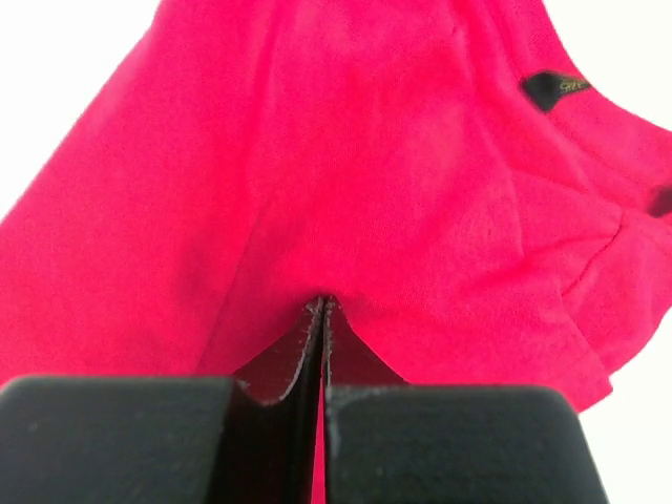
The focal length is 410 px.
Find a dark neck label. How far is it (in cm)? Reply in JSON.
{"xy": [544, 88], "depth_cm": 16.5}
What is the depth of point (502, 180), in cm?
16.3
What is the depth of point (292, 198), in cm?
14.3
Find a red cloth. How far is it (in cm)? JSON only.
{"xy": [276, 154], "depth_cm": 14.2}
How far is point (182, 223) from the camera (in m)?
0.138
